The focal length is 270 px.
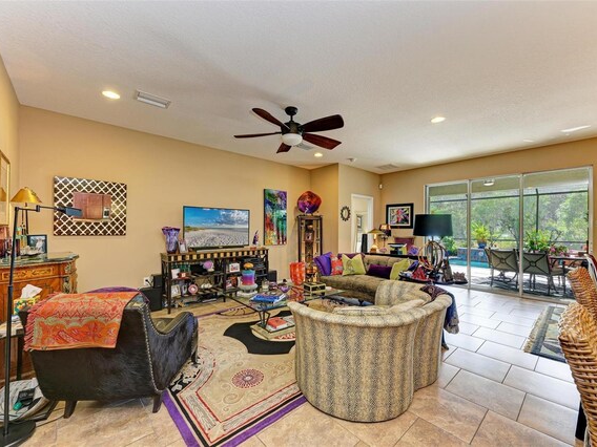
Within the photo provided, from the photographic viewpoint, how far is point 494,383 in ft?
7.86

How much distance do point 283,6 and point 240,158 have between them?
12.9ft

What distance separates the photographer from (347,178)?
6.55 meters

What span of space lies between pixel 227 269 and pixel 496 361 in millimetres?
4107

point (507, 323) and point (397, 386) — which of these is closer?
point (397, 386)

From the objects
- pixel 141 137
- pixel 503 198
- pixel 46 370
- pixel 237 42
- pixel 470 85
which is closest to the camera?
pixel 46 370

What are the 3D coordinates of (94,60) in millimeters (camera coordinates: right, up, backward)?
(-1913, 1529, -2475)

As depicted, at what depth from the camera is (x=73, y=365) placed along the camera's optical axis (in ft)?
5.78

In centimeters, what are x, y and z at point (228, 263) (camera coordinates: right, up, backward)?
(-134, -77, -507)

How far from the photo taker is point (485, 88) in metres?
2.96

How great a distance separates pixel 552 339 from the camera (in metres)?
3.32

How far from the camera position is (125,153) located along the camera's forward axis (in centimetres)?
419

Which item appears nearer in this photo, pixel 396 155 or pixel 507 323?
pixel 507 323

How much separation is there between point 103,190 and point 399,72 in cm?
426

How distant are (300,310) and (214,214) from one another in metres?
3.66

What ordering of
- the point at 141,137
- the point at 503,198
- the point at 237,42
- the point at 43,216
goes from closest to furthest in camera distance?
the point at 237,42, the point at 43,216, the point at 141,137, the point at 503,198

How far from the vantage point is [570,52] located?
2.34 meters

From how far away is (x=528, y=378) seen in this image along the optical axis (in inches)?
97.6

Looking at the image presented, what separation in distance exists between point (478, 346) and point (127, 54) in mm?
4736

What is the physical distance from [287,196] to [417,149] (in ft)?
9.79

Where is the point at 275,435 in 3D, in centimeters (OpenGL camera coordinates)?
(-15, -141, -177)

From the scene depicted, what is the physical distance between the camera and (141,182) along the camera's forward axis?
4.36m
